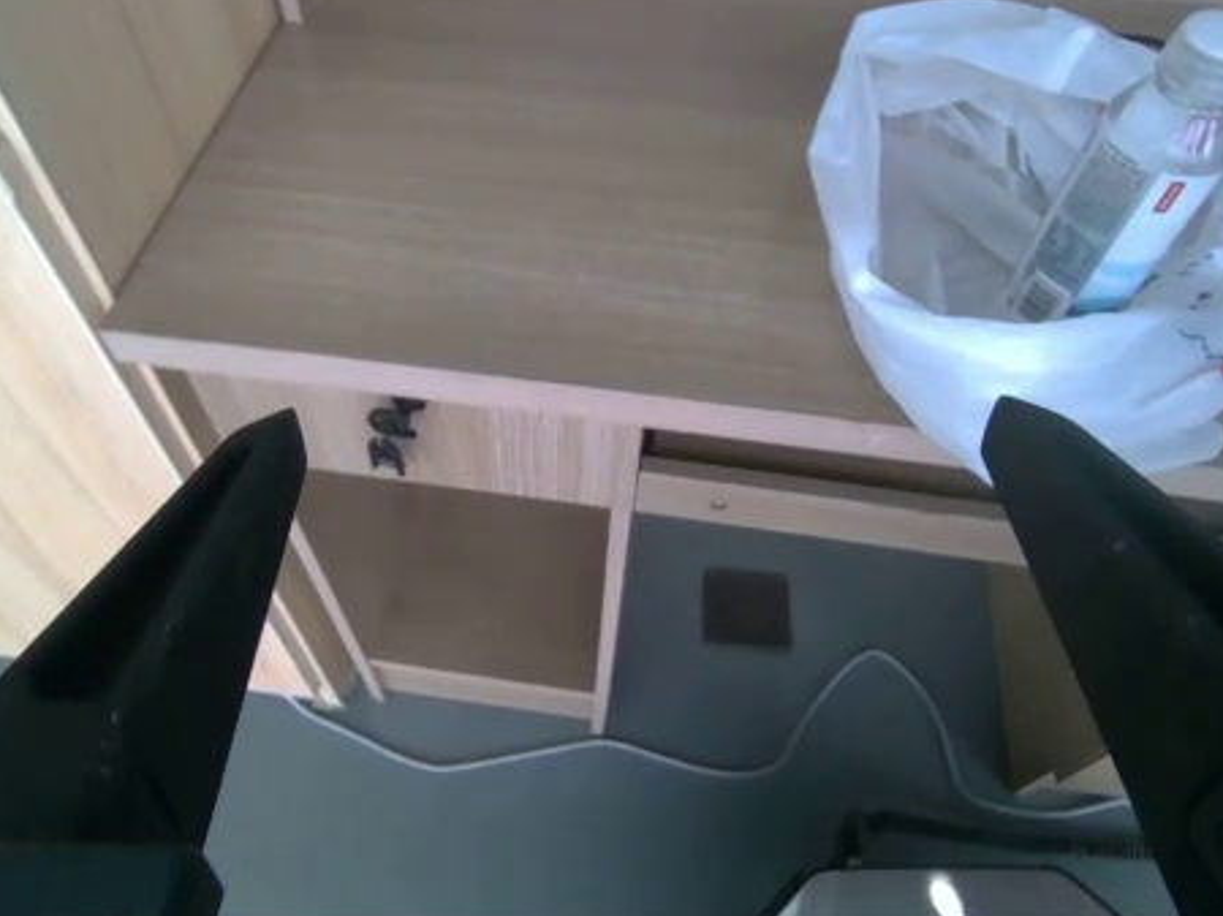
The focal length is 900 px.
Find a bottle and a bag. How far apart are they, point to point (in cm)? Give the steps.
Bottle: at (1164, 148), depth ≈ 36.8 cm
Bag: at (977, 77), depth ≈ 51.7 cm
Difference across the image ≈ 9.6 cm
Depth difference = 51.7 - 36.8 = 14.9 cm
Total distance = √(difference across the image² + depth difference²) = √(9.6² + 14.9²) = 17.7 cm
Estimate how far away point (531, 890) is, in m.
0.984
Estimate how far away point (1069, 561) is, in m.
0.109
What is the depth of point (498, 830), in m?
1.015
